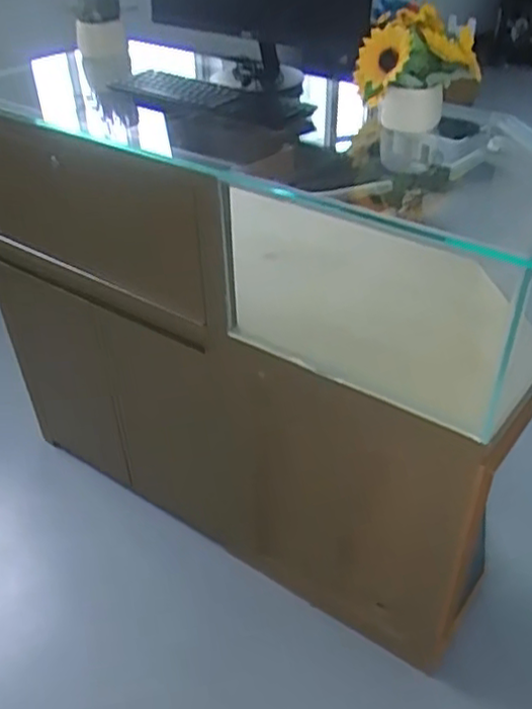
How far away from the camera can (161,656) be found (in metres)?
1.686

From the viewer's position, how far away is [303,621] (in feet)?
5.241

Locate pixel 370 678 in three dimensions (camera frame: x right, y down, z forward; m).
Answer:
(0.242, 0.749, 1.468)

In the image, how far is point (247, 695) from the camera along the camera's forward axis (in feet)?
5.237

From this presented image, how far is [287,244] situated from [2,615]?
123.7 cm

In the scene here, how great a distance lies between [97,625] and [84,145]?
1198 millimetres

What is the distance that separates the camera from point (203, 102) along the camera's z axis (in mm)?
1417

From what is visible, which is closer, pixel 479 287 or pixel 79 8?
pixel 479 287

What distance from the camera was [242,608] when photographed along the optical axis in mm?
1706

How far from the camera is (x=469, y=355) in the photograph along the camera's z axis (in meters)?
1.654

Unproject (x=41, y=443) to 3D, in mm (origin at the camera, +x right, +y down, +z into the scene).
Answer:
(-691, 279, 2076)

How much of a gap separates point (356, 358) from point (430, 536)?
2.031 ft

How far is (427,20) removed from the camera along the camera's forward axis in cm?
114.5

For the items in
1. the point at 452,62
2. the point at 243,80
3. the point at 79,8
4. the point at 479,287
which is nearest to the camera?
the point at 452,62

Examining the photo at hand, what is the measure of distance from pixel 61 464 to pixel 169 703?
30.29 inches

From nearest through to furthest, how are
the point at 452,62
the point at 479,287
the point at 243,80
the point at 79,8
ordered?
the point at 452,62 → the point at 243,80 → the point at 479,287 → the point at 79,8

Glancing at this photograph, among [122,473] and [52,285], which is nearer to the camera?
[52,285]

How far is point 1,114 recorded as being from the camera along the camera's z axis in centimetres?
139.3

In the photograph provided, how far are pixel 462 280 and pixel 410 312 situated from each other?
6.19 inches

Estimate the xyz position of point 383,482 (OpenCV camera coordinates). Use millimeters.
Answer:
(230, 250, 1267)

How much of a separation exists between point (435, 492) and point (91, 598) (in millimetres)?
1068

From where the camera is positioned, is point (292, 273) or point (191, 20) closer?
point (191, 20)

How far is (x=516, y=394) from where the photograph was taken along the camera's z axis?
1052 mm
